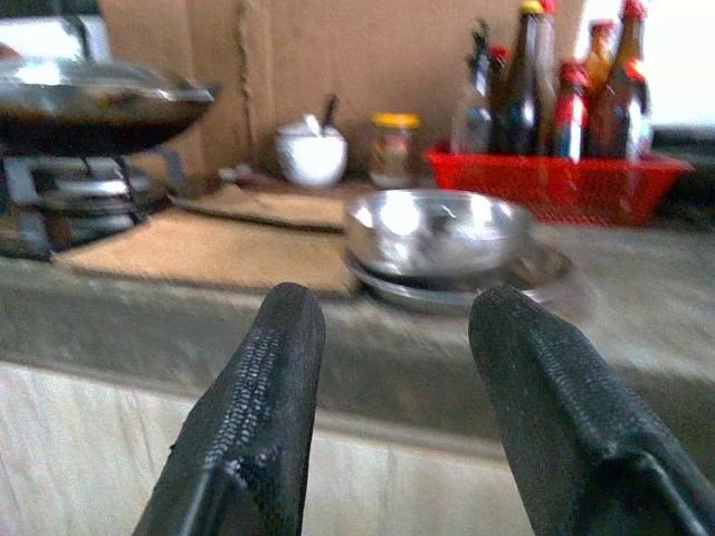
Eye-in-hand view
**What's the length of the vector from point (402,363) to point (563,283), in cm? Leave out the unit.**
13.2

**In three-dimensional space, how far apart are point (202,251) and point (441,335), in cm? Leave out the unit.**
25.4

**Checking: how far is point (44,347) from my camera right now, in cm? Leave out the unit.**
39.9

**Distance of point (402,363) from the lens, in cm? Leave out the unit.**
30.7

